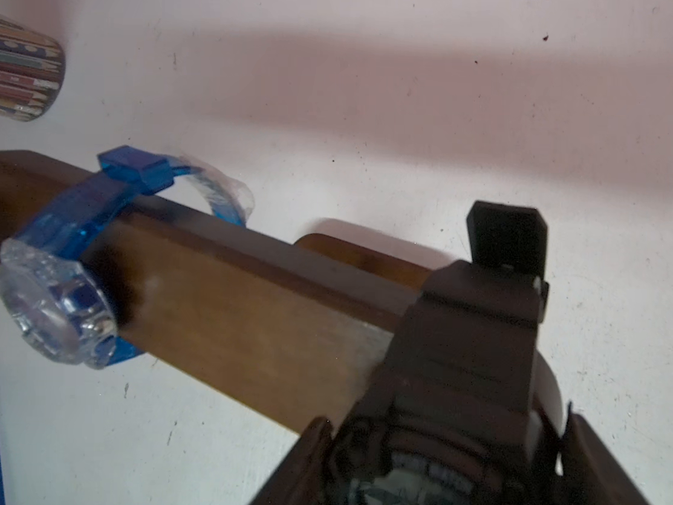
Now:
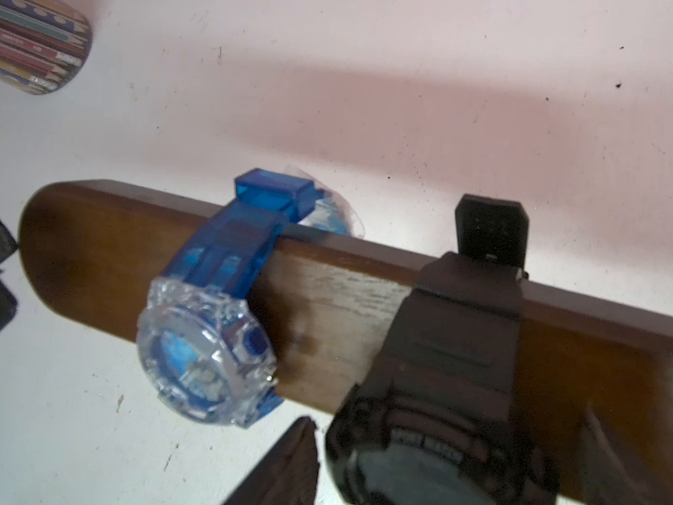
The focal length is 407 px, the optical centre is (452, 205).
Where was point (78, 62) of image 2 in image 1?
[56, 86]
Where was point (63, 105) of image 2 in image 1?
[49, 127]
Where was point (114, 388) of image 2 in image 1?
[120, 377]
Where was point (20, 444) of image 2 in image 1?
[53, 430]
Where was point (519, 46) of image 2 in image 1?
[447, 10]
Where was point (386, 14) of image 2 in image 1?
out of view
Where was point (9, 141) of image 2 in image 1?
hidden
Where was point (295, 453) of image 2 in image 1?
on the gripper
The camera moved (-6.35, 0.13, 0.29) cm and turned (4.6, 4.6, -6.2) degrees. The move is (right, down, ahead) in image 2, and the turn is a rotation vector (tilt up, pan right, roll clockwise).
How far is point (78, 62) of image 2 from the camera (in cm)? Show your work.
Same point in image 1: (56, 86)
Lens distortion: small, but non-square pixels can throw off triangulation
Depth ≈ 37.2 cm
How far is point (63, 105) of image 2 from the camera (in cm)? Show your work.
Same point in image 1: (49, 127)
Lens distortion: small
With the camera's turn undone = (49, 127) rotated by (-4.6, -4.6, 6.2) degrees = (-3, 107)
Parallax in x = -3 − 63 = -66 px
Pixels from centre = -3 − 452 = -455 px
Depth = (focal length × move right − pixels from centre × move ahead) ÷ parallax = (407 × (-6.35) − (-455) × 0.29) ÷ (-66) = (-2584.45 − (-131.95)) ÷ (-66) = -2452.5 ÷ (-66) = 37.2 cm
